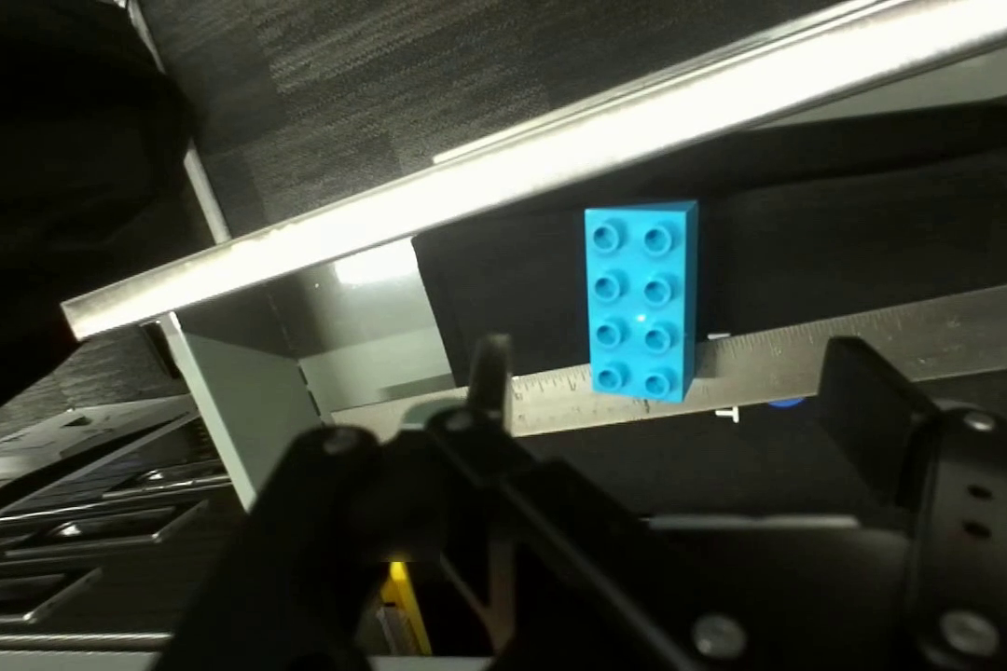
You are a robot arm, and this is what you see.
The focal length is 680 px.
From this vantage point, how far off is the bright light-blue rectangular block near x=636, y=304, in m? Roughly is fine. 0.23 meters
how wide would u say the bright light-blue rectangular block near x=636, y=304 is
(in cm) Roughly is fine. 4 centimeters
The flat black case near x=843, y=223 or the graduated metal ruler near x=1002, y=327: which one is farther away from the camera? The flat black case
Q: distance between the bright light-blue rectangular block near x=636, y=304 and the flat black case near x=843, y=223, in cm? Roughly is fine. 8 centimeters
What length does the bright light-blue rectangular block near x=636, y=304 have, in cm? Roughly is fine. 7 centimeters
